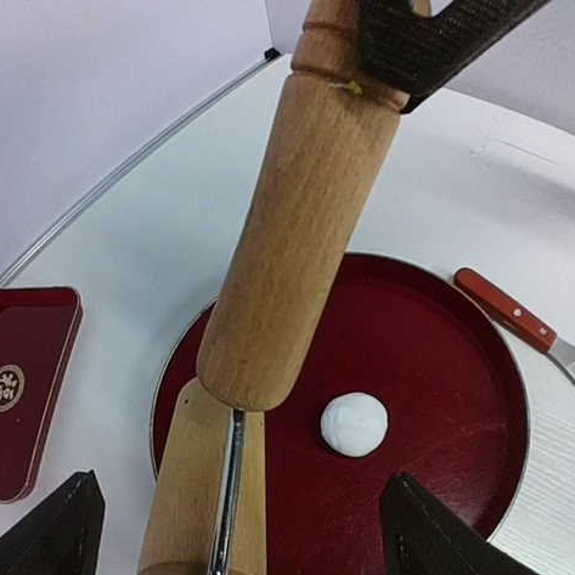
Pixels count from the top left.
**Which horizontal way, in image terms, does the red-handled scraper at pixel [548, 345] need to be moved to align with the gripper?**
Left.

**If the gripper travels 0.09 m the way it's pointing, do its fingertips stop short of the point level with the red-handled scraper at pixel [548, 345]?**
Yes.

